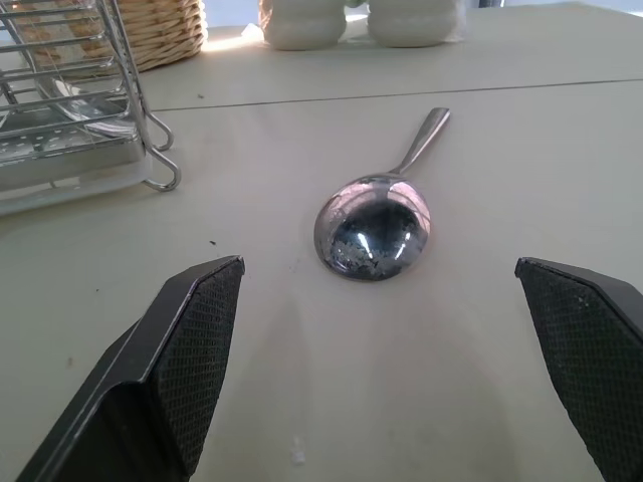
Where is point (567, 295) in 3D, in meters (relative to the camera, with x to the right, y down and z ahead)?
(0.051, 0.011, 0.080)

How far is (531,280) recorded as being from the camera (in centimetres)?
9.4

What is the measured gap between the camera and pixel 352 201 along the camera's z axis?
0.151m

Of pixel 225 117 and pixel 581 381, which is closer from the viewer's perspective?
pixel 581 381

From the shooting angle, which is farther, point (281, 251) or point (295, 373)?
point (281, 251)

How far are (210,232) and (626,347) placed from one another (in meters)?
0.137

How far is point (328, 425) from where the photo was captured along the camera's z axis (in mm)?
98

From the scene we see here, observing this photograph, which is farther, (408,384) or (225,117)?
(225,117)

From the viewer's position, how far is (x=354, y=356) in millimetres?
113

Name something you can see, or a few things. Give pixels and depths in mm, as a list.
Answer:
- spoon bowl (377, 226): 143 mm

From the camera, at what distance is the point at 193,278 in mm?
80

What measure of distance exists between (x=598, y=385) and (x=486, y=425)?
3.2cm

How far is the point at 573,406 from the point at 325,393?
2.20 inches

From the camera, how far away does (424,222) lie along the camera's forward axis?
0.486 ft

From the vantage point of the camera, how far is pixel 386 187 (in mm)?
153

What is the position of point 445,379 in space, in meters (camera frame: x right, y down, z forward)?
(0.034, 0.037, 0.105)

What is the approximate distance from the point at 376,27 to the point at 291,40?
90 millimetres

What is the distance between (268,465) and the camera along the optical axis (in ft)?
0.292
